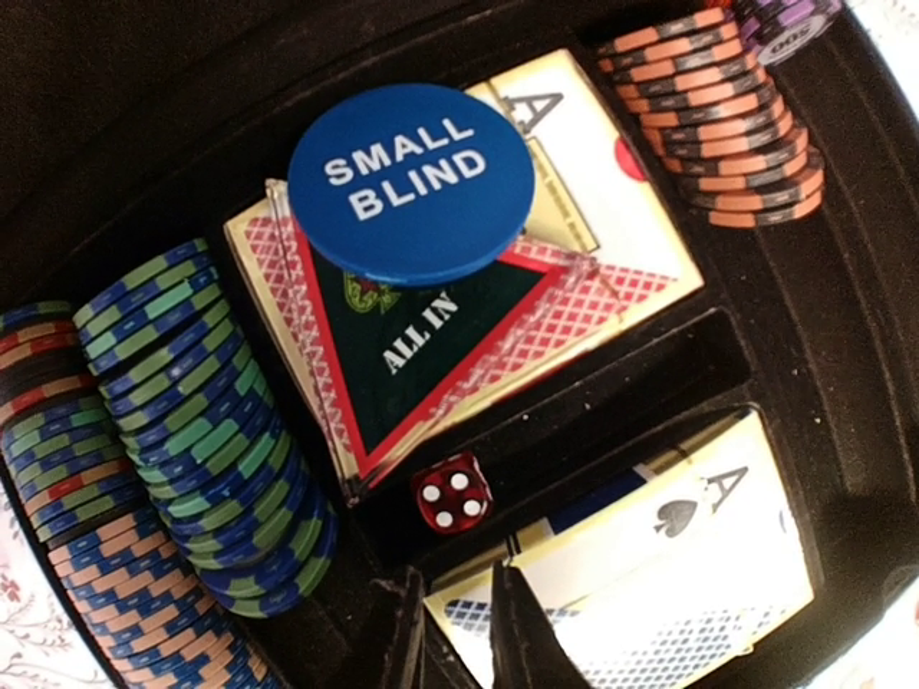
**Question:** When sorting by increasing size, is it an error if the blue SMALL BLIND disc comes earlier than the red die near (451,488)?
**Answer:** yes

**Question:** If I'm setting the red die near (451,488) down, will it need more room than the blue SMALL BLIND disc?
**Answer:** no

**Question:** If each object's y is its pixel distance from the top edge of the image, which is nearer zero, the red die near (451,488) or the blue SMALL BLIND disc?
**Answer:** the blue SMALL BLIND disc

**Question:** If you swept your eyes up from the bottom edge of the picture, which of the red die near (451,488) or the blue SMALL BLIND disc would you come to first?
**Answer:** the red die

